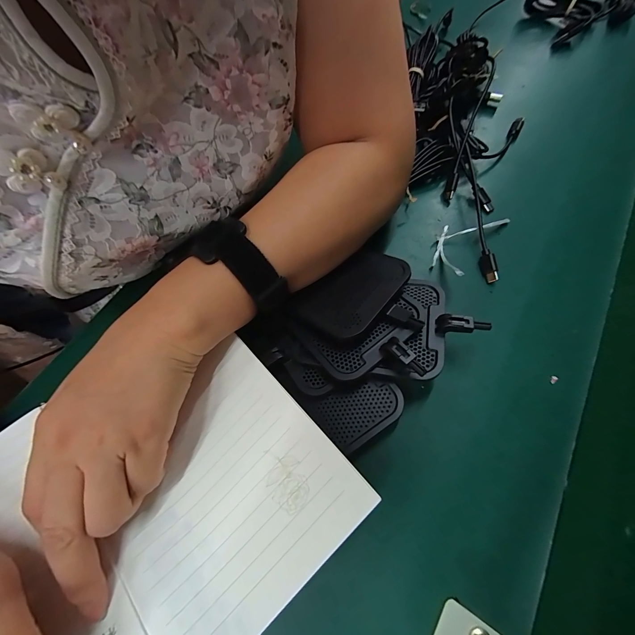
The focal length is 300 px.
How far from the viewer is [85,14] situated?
12.2 cm

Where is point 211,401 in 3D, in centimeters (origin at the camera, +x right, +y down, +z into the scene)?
(-7.0, 5.6, 19.9)

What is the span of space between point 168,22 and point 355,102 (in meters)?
0.105

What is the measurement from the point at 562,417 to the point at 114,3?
315 mm

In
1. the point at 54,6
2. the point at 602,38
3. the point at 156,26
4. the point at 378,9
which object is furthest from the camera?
the point at 602,38

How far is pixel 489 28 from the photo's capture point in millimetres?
419

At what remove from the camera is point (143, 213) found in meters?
0.190

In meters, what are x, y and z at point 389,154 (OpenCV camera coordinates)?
(0.048, -0.108, 0.199)

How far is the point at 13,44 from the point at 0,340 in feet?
1.778

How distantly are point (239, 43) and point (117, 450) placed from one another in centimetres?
21.9

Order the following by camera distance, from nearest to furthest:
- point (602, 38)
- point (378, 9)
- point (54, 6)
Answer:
point (54, 6), point (378, 9), point (602, 38)

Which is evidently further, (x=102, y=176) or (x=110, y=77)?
(x=102, y=176)

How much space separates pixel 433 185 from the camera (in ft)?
0.961

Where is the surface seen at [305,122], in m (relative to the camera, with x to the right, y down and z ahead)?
(-0.009, -0.135, 0.209)

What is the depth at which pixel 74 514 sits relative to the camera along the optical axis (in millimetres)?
142

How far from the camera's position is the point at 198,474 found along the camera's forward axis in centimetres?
18.7

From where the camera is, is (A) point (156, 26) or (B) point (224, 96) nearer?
(A) point (156, 26)

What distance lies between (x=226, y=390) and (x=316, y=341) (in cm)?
6.9

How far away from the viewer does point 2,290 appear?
50.7 cm

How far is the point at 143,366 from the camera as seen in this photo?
6.41 inches

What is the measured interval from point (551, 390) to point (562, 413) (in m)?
0.016

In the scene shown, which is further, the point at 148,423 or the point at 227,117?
the point at 227,117

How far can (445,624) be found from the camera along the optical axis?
0.155 m
